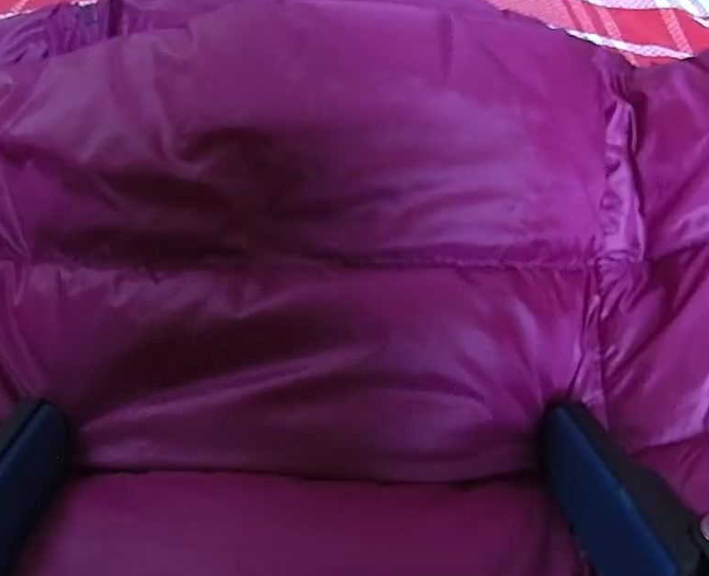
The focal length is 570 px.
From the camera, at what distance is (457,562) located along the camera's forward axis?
0.307 ft

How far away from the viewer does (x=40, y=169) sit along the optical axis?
0.110 metres

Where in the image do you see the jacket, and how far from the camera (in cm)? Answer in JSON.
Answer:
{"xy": [316, 174], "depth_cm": 11.3}

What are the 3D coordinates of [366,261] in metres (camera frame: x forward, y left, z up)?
(0.117, -0.002, 0.005)

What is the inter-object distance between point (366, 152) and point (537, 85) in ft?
0.153

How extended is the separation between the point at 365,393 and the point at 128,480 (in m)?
0.050

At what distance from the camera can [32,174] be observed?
0.363 ft

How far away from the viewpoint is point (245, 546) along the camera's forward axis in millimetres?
92

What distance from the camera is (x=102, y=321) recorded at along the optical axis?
4.23 inches

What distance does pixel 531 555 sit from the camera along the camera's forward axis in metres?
0.095

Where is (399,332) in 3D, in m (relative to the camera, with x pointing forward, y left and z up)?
(0.109, -0.009, -0.009)

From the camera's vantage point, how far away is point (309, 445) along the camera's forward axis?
0.348 ft

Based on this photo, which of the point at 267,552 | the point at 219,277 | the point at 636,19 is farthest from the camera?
the point at 636,19

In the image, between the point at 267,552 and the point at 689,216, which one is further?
the point at 689,216

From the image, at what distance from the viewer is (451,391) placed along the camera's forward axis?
10.9cm

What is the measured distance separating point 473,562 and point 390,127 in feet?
0.284

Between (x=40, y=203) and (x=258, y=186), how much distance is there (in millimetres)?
50

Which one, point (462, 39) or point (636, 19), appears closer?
point (462, 39)
